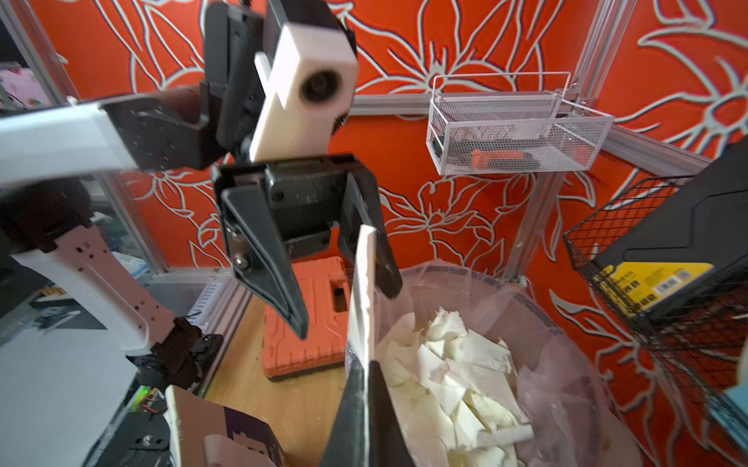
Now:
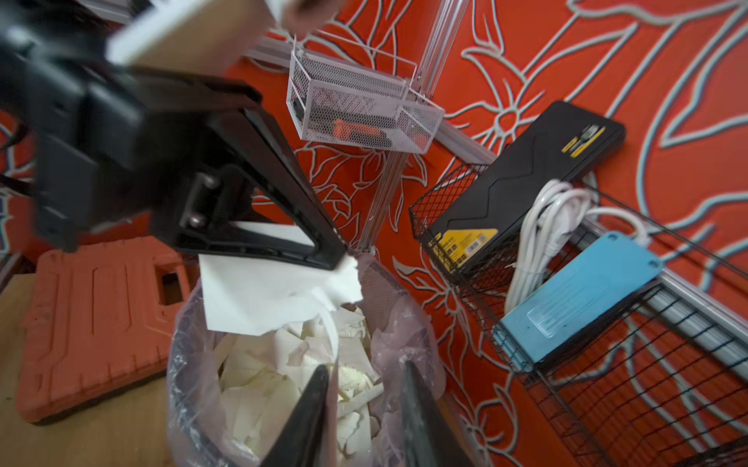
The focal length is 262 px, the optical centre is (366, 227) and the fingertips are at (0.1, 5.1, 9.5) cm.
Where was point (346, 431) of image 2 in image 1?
[488, 463]
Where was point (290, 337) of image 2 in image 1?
[431, 355]
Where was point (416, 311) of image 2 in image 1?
[575, 355]
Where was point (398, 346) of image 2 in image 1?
[551, 390]
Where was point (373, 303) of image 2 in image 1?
[520, 338]
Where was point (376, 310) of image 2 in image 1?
[523, 347]
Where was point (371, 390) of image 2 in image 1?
[516, 430]
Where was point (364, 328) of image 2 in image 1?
[509, 363]
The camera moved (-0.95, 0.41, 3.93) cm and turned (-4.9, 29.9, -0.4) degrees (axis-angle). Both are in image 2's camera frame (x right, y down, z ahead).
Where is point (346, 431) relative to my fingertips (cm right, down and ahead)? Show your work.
In image 1: (488, 463)
Lens distortion: small, but non-square pixels can throw off triangulation
Depth by eye ~ 26.3 cm
Right of the camera ~ -2.0 cm
Down from the camera ~ 19.2 cm
From the fingertips = (right, down, depth) - fingertips = (-2.0, 19.2, 26.3) - (0.1, 5.1, 9.5) = (-2.1, 14.1, 16.8) cm
Between the fingers? no
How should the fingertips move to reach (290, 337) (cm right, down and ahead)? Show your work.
In image 1: (431, 355)
Lens distortion: small
Corrected for the turn = (431, 355) rotated by (4.9, -29.9, 0.4) degrees = (290, 329)
Parallax in y = 329 - 337 = -8 px, too small to triangulate
Depth by eye ~ 31.0 cm
Right of the camera ~ -8.9 cm
Down from the camera ~ 12.1 cm
From the fingertips = (right, down, depth) - fingertips = (-8.9, 12.1, 31.0) - (0.1, 5.1, 9.5) = (-9.0, 7.0, 21.5) cm
Between the fingers? no
